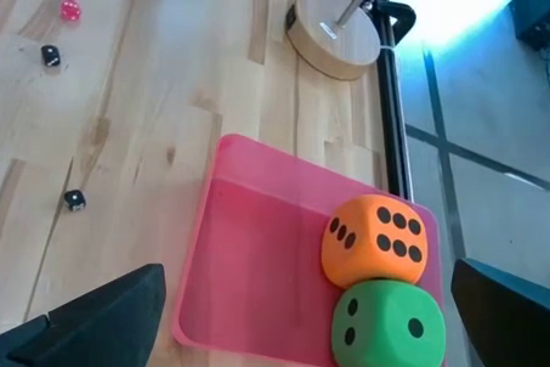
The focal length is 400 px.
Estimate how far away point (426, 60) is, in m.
2.35
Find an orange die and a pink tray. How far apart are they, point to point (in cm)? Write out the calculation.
Orange die: at (375, 243), depth ≈ 36.4 cm
Pink tray: at (256, 297), depth ≈ 38.2 cm
Offset across the image ≈ 12.1 cm
Depth offset = 38.2 - 36.4 = 1.8 cm
Total distance = √(offset across the image² + depth offset²) = √(12.1² + 1.8²) = 12.2 cm
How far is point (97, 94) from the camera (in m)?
0.39
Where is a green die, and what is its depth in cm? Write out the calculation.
Position in the image: (389, 321)
Edges: (332, 329), (444, 329)
Apparent size = 444 - 332 = 112 px
True size ≈ 10.3 cm
Depth = focal length · true size / apparent size = 400 · 10.3 / 112 = 36.8 cm
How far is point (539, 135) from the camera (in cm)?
257.4
